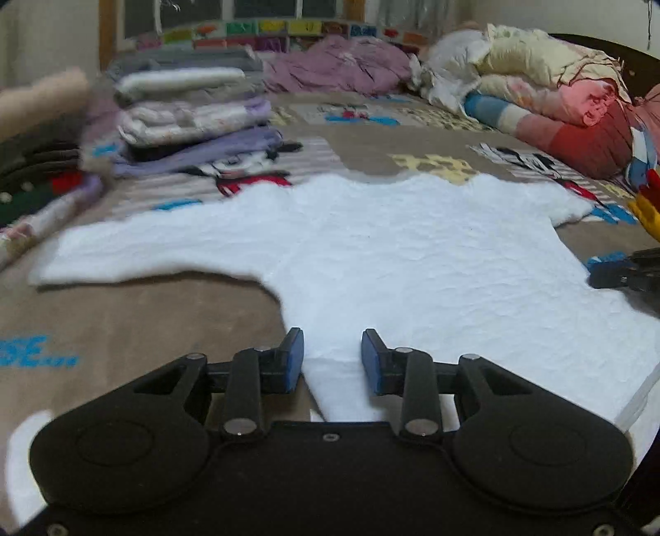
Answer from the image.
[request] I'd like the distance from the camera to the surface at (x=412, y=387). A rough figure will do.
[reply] 79mm
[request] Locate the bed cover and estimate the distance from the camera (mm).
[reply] (x=136, y=313), 172mm
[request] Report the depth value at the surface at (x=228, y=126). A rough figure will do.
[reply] 413mm
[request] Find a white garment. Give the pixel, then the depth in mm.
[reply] (x=395, y=255), 218mm
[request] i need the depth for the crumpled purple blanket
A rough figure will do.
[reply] 1254mm
